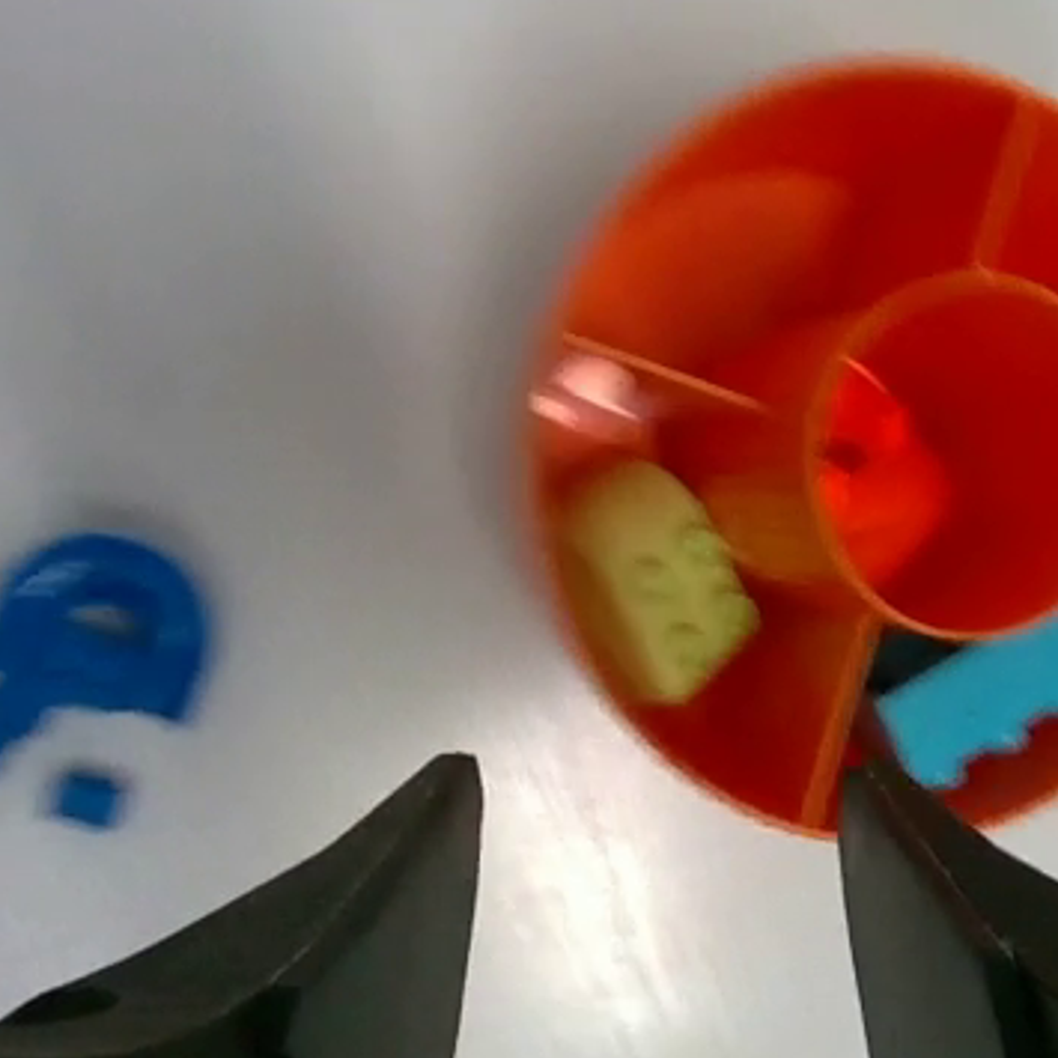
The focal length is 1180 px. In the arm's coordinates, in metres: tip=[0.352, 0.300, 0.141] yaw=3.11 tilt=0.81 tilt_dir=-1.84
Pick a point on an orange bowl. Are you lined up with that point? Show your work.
Orange bowl: pixel (734, 239)
Where the gripper would land if lowered vertically: (518, 656)
Error right in the image: about 0.050 m
Error up in the image: about 0.101 m
Image right, in the arm's axes = (cos(yaw), sin(yaw)) = (cos(3.11), sin(3.11)) = (-1.000, 0.032)
Image up, in the arm's axes = (-sin(yaw), cos(yaw)) = (-0.032, -1.000)
Move = error right * image right + error up * image up = 0.050 * (-1.000, 0.032) + 0.101 * (-0.032, -1.000) = (-0.053, -0.099) m
New position = tip + move = (0.352, 0.300) + (-0.053, -0.099) = (0.299, 0.201) m
Length of the move = sqrt((-0.053)^2 + (-0.099)^2) = 0.112 m
Lined up (within 0.02 m)? 0.112 >= 0.02, so no
